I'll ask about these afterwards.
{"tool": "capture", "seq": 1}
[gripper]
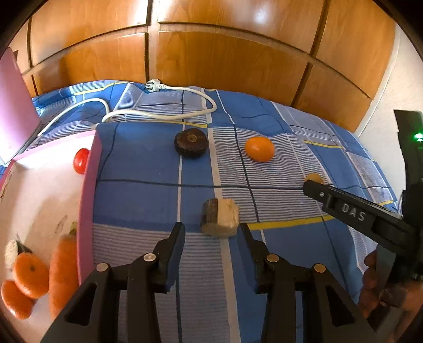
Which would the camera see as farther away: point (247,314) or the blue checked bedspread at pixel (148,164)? blue checked bedspread at pixel (148,164)
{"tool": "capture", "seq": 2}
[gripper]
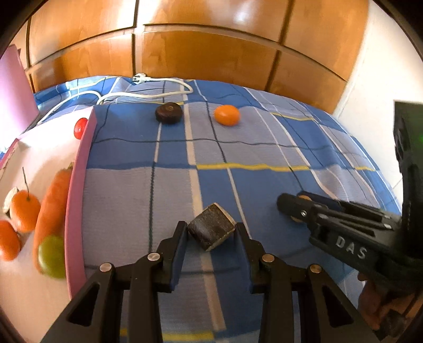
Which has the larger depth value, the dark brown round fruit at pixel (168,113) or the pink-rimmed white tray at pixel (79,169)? dark brown round fruit
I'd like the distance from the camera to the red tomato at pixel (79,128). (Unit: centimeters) 15.2
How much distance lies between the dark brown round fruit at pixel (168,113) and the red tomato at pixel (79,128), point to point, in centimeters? 12.7
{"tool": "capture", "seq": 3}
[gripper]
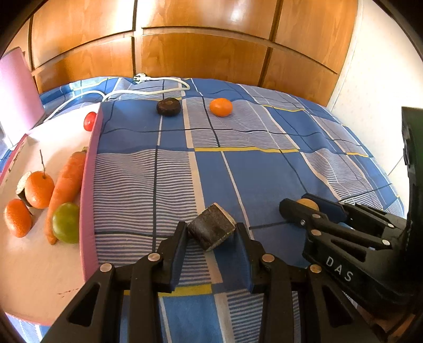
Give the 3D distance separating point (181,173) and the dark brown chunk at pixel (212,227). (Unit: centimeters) 8.0
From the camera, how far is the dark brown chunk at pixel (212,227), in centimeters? 10.3
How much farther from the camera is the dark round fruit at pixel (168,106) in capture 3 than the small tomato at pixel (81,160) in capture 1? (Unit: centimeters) 9.9
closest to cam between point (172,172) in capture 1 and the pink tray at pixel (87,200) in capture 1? pink tray at pixel (87,200) in capture 1
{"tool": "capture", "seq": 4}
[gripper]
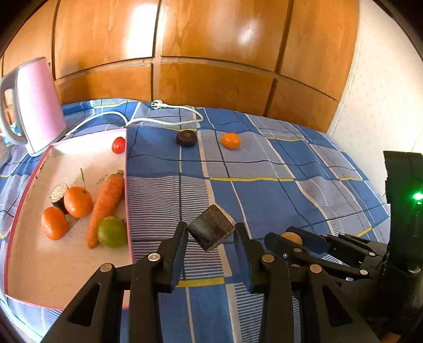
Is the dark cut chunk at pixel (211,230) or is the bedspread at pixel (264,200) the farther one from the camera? bedspread
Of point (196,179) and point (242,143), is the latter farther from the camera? Yes
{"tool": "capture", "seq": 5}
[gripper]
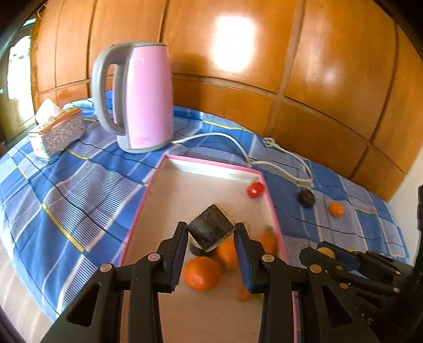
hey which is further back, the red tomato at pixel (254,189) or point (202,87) point (202,87)
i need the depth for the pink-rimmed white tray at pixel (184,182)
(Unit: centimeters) 27.9
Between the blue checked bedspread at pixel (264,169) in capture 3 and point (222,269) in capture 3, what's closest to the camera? point (222,269) in capture 3
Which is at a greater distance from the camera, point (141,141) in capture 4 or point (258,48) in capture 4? point (258,48) in capture 4
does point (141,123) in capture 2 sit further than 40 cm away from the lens No
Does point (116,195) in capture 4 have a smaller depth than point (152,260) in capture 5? No
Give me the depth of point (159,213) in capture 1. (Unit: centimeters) 14.1
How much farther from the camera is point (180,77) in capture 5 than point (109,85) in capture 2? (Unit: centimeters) 13.7
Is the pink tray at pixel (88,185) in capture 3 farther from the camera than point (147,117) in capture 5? No
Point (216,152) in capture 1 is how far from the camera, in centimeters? 20.2
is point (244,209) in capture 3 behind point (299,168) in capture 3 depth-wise No
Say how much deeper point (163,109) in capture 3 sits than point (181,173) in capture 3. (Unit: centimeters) 6.3
